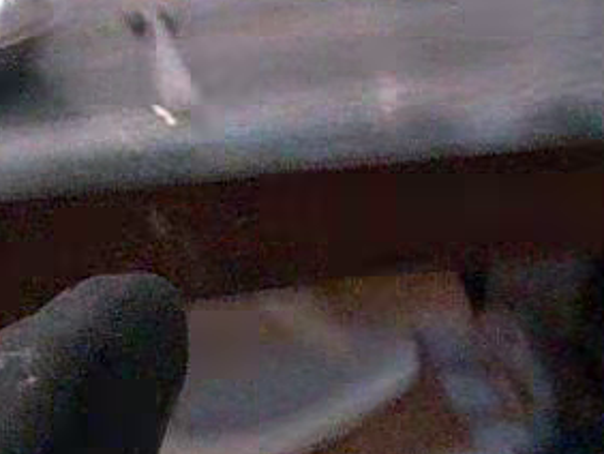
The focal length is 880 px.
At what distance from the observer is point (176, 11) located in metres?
0.463

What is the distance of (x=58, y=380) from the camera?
0.244ft

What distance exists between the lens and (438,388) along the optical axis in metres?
0.826

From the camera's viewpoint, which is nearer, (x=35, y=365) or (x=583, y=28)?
(x=35, y=365)

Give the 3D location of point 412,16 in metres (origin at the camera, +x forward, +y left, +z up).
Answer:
(0.442, -0.058, 0.107)

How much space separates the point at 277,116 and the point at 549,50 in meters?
0.136

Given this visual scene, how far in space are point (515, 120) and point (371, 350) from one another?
523 mm

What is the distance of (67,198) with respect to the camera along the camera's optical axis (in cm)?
32.3

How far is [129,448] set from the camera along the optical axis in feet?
0.282

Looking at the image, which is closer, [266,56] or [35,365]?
[35,365]

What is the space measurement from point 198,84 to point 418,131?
0.330ft

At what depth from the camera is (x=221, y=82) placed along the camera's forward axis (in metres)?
0.376

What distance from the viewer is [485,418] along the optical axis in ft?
2.601

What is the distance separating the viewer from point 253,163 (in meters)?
0.325

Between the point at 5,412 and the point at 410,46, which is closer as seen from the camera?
the point at 5,412

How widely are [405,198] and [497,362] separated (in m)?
0.557

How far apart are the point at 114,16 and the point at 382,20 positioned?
0.451ft

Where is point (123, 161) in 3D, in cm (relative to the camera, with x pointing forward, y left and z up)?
(32.4, 6.3, 2.3)

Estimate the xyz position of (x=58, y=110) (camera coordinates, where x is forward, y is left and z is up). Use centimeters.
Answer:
(35.9, 9.4, 4.6)

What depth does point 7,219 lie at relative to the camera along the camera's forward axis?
0.325m

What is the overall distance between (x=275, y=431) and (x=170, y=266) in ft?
1.432
